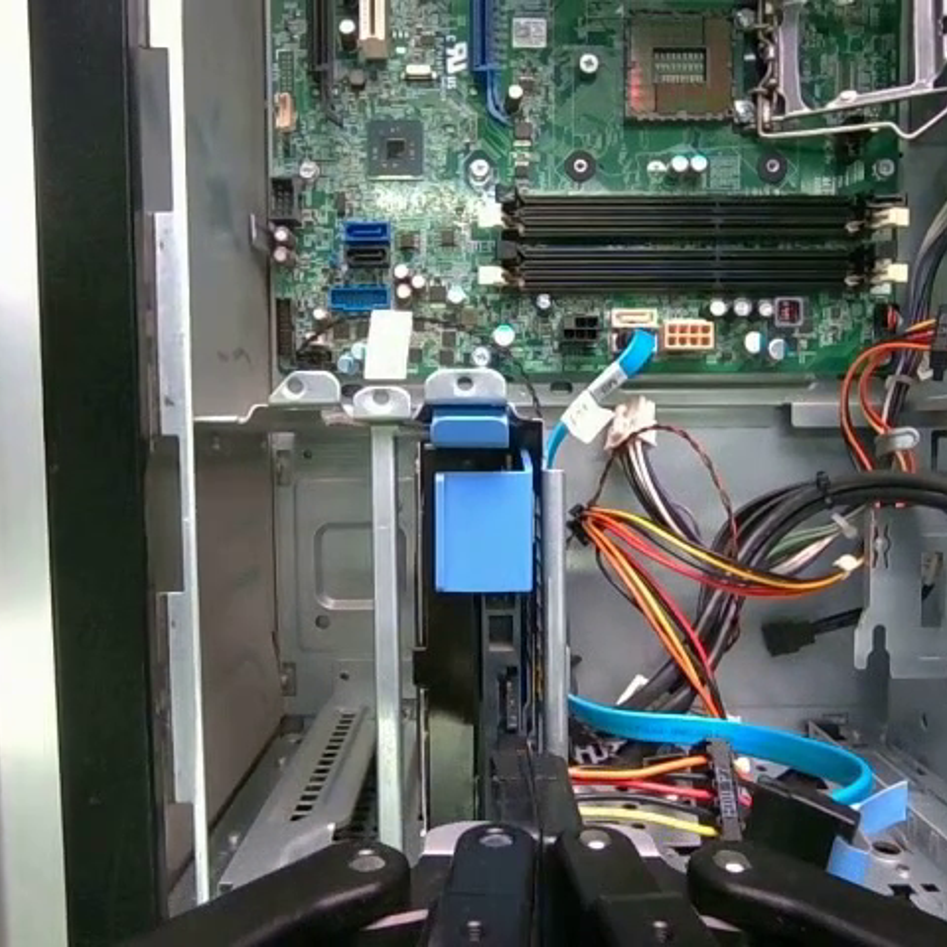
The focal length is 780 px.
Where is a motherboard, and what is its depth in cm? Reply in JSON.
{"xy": [549, 178], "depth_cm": 30.2}
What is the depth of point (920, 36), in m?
0.28
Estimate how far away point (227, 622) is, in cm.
25.2
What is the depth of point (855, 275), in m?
0.30
